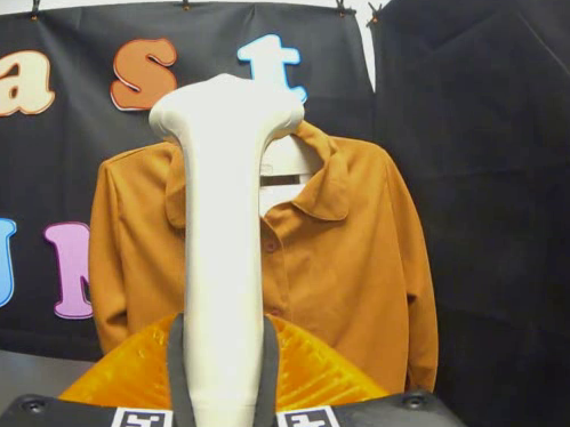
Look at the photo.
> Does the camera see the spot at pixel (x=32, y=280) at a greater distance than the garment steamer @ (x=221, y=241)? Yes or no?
Yes
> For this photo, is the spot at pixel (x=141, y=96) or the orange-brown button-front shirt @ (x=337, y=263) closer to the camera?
orange-brown button-front shirt @ (x=337, y=263)
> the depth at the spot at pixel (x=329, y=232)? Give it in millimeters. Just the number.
484
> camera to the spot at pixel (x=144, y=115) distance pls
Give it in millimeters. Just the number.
966
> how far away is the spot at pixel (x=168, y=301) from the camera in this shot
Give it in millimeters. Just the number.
431
